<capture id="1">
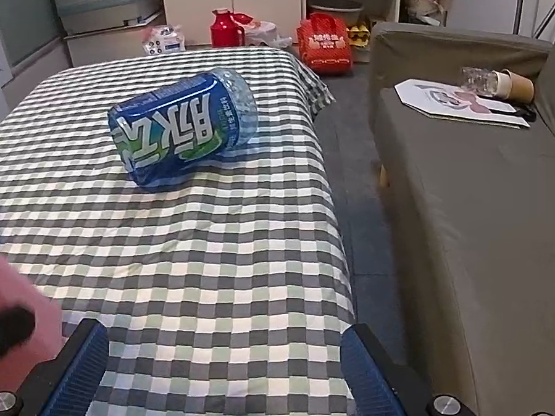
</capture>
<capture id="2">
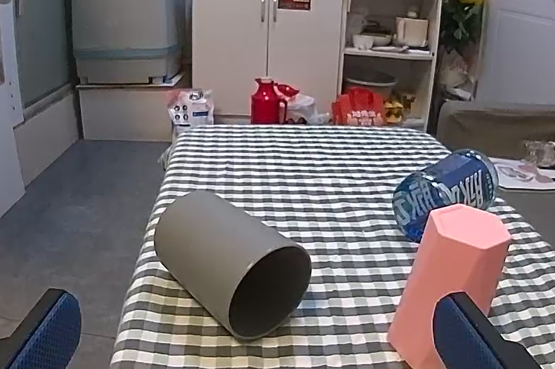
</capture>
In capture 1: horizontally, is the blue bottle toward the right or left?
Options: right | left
left
